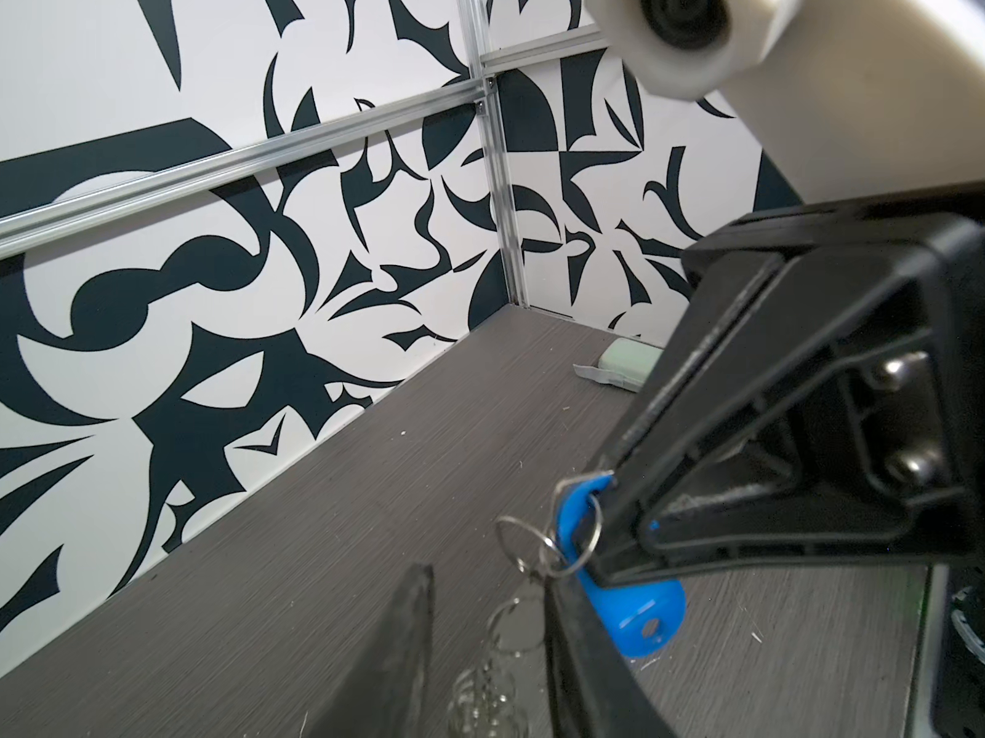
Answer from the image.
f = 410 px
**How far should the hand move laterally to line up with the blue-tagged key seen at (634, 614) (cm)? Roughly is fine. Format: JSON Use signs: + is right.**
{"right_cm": 4}

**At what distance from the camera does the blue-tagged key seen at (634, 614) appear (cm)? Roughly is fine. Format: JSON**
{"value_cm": 10}

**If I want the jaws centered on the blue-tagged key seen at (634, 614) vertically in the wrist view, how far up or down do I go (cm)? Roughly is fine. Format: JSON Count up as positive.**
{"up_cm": -1}

